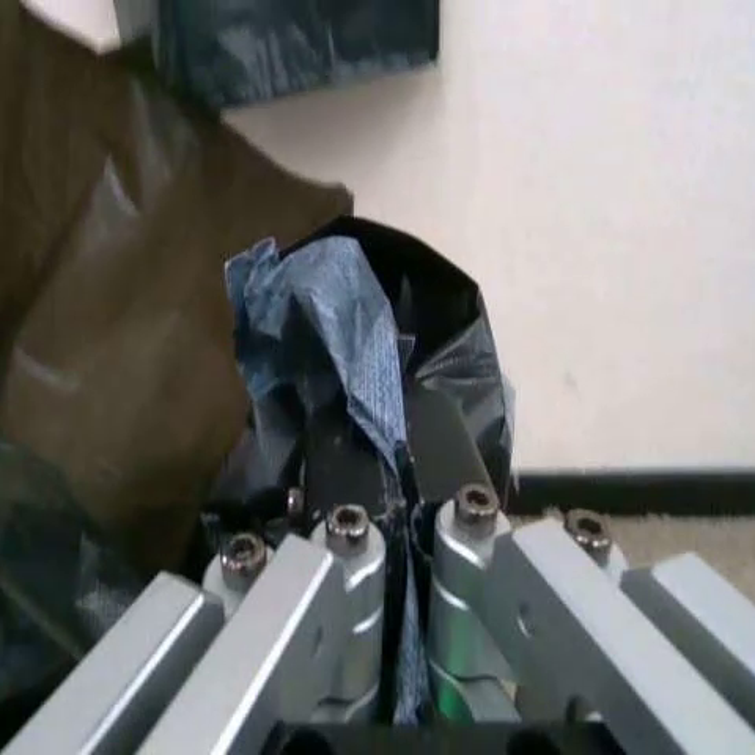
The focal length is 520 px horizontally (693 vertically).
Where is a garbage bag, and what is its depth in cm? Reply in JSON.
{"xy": [224, 51], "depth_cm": 36.8}
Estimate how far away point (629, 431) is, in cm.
53.6
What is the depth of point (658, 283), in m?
0.471
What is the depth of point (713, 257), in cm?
45.3
